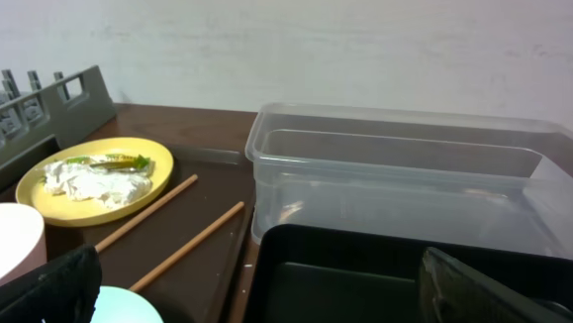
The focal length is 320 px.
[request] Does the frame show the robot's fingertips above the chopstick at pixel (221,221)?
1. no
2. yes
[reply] 1
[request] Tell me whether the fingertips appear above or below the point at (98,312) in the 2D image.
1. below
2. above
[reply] 2
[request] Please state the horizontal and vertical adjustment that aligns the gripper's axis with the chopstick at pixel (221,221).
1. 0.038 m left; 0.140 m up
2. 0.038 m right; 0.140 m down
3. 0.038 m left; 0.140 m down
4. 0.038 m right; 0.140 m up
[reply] 3
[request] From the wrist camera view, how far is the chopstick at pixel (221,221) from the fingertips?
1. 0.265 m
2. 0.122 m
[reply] 1
